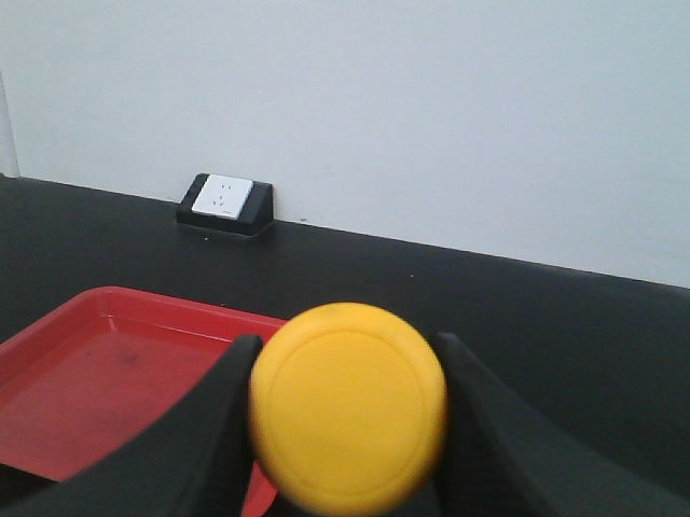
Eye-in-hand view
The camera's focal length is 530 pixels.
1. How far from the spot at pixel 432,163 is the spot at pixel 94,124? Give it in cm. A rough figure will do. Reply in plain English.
The distance separating the spot at pixel 94,124 and the spot at pixel 432,163 is roughly 65 centimeters.
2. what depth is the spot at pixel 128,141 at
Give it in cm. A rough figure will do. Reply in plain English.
From where the picture was taken, the spot at pixel 128,141 is about 102 centimeters away.
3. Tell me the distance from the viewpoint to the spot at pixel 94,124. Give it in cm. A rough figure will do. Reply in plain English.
The distance from the camera to the spot at pixel 94,124 is 102 centimeters.
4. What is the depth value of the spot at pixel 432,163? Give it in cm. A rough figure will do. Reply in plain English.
Along the camera's viewing axis, the spot at pixel 432,163 is 87 centimeters out.
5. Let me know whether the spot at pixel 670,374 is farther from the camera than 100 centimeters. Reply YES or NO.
NO
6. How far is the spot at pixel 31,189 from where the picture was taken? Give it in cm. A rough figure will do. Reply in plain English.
Along the camera's viewing axis, the spot at pixel 31,189 is 106 centimeters out.
